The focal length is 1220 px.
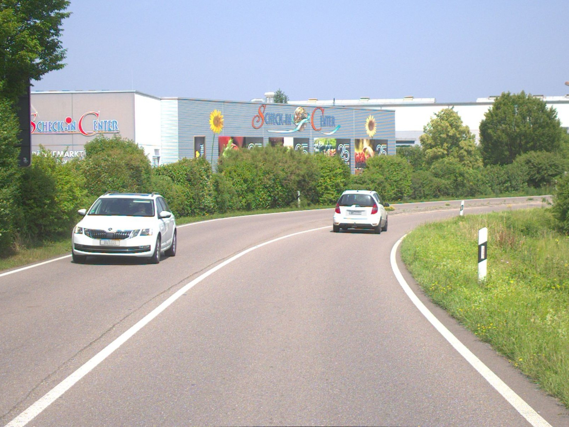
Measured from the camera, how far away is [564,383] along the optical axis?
9345 millimetres

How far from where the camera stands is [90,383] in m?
9.88

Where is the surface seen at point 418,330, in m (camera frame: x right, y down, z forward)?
(1.53, 1.33, 13.90)

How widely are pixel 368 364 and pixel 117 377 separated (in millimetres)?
2324

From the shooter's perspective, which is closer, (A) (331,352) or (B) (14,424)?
(B) (14,424)

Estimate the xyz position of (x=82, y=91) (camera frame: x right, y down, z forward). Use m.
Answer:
(-12.02, -7.20, 72.71)

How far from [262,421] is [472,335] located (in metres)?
5.65

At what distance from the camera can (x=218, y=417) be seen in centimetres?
838

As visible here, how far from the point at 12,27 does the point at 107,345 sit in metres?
13.7

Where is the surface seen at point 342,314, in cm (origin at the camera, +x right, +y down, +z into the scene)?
(75, 129, 1574)

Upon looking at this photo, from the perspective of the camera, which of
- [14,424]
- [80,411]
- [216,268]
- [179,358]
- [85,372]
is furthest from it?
[216,268]

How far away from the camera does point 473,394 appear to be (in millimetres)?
9453

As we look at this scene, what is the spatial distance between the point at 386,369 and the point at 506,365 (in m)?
1.12

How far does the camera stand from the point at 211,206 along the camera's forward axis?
5501cm

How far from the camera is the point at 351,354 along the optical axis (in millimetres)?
11837

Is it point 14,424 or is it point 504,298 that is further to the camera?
point 504,298

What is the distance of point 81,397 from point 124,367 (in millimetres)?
1711

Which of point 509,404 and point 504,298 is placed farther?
point 504,298

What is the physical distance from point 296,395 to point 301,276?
42.8ft

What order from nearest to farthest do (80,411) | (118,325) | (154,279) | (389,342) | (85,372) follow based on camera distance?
1. (80,411)
2. (85,372)
3. (389,342)
4. (118,325)
5. (154,279)

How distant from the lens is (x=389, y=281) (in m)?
21.5

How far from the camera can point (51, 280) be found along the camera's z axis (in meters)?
20.7

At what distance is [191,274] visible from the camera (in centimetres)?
2220
